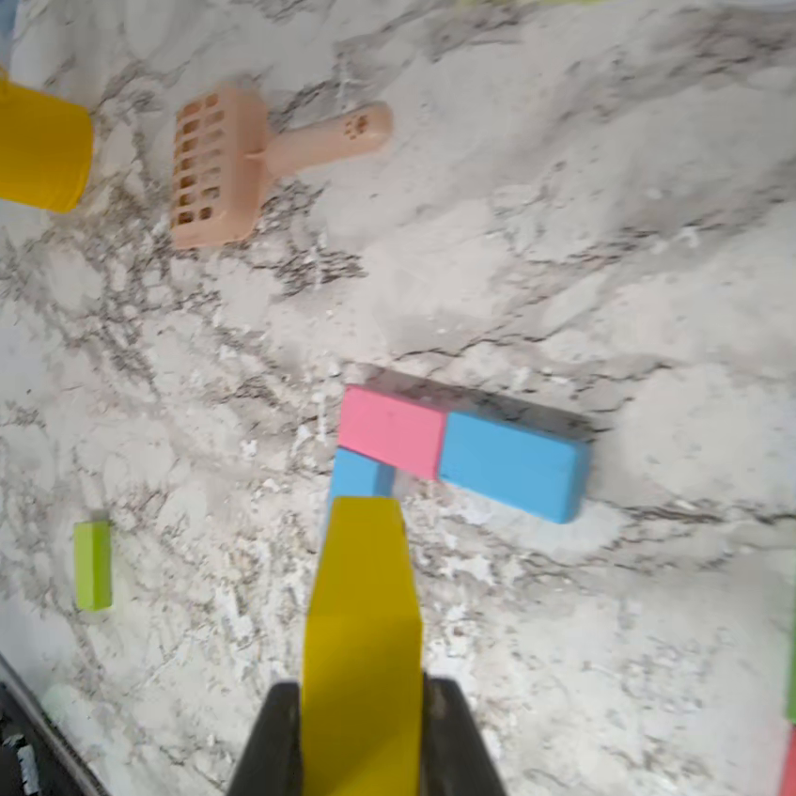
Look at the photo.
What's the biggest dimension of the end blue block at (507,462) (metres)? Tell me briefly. The overall length of the end blue block at (507,462) works out to 0.058 m.
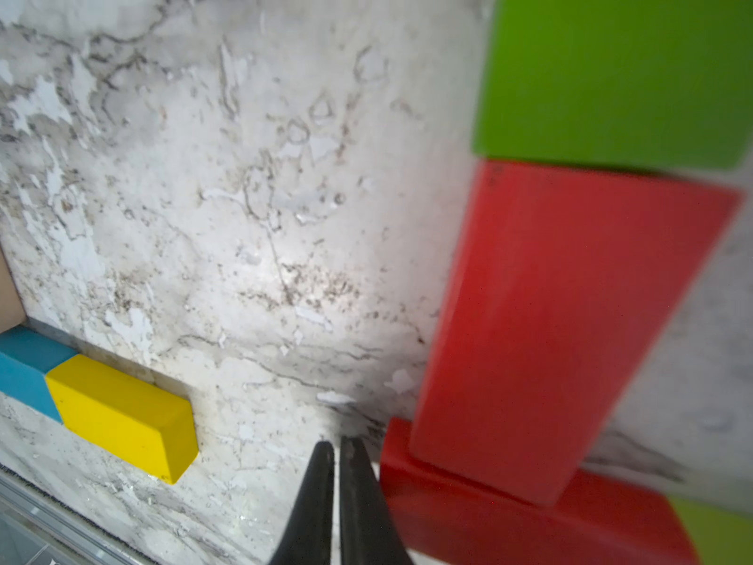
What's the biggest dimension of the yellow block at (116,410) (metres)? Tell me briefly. The overall length of the yellow block at (116,410) works out to 0.066 m.
